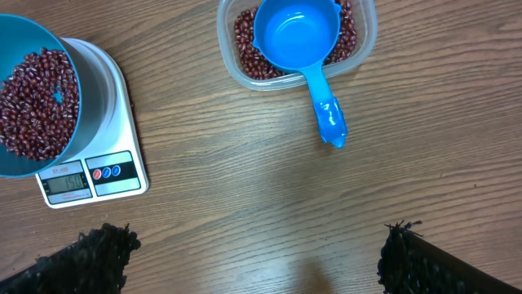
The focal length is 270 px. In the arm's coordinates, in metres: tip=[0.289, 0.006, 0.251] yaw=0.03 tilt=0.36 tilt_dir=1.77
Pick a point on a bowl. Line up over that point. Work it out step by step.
Bowl: pixel (232, 64)
Spot straight below the gripper: (272, 158)
Error right in the image ≈ -0.041 m
Error up in the image ≈ 0.106 m
Image right, in the arm's axes = (cos(yaw), sin(yaw)) = (cos(0.03), sin(0.03)) = (1.000, 0.030)
Image up, in the arm's axes = (-sin(yaw), cos(yaw)) = (-0.030, 1.000)
Move = error right × image right + error up × image up = -0.041 × (1.000, 0.030) + 0.106 × (-0.030, 1.000) = (-0.044, 0.105) m
New position = tip + move = (0.289, 0.006) + (-0.044, 0.105) = (0.245, 0.111) m
Distance to move = √((-0.044)² + 0.105²) = 0.114 m
Already lined up (within 0.02 m)? 0.114 ≥ 0.02, so no
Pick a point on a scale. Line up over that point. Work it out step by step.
Scale: pixel (102, 175)
Spot straight below the gripper: (272, 158)
Error right in the image ≈ -0.231 m
Error up in the image ≈ -0.025 m
Image right, in the arm's axes = (cos(yaw), sin(yaw)) = (cos(0.03), sin(0.03)) = (1.000, 0.030)
Image up, in the arm's axes = (-sin(yaw), cos(yaw)) = (-0.030, 1.000)
Move = error right × image right + error up × image up = -0.231 × (1.000, 0.030) + (-0.025) × (-0.030, 1.000) = (-0.230, -0.032) m
New position = tip + move = (0.289, 0.006) + (-0.230, -0.032) = (0.059, -0.026) m
Distance to move = √((-0.230)² + (-0.032)²) = 0.232 m
Already lined up (within 0.02 m)? 0.232 ≥ 0.02, so no
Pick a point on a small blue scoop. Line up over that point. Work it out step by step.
Small blue scoop: pixel (296, 24)
Spot straight below the gripper: (272, 158)
Error right in the image ≈ 0.027 m
Error up in the image ≈ 0.162 m
Image right, in the arm's axes = (cos(yaw), sin(yaw)) = (cos(0.03), sin(0.03)) = (1.000, 0.030)
Image up, in the arm's axes = (-sin(yaw), cos(yaw)) = (-0.030, 1.000)
Move = error right × image right + error up × image up = 0.027 × (1.000, 0.030) + 0.162 × (-0.030, 1.000) = (0.022, 0.163) m
New position = tip + move = (0.289, 0.006) + (0.022, 0.163) = (0.311, 0.169) m
Distance to move = √(0.022² + 0.163²) = 0.164 m
Already lined up (within 0.02 m)? 0.164 ≥ 0.02, so no
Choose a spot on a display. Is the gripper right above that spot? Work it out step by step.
Display: pixel (69, 183)
Spot straight below the gripper: (272, 158)
Error right in the image ≈ -0.280 m
Error up in the image ≈ -0.037 m
Image right, in the arm's axes = (cos(yaw), sin(yaw)) = (cos(0.03), sin(0.03)) = (1.000, 0.030)
Image up, in the arm's axes = (-sin(yaw), cos(yaw)) = (-0.030, 1.000)
Move = error right × image right + error up × image up = -0.280 × (1.000, 0.030) + (-0.037) × (-0.030, 1.000) = (-0.279, -0.045) m
New position = tip + move = (0.289, 0.006) + (-0.279, -0.045) = (0.010, -0.039) m
Distance to move = √((-0.279)² + (-0.045)²) = 0.283 m
Lined up (within 0.02 m)? 0.283 ≥ 0.02, so no
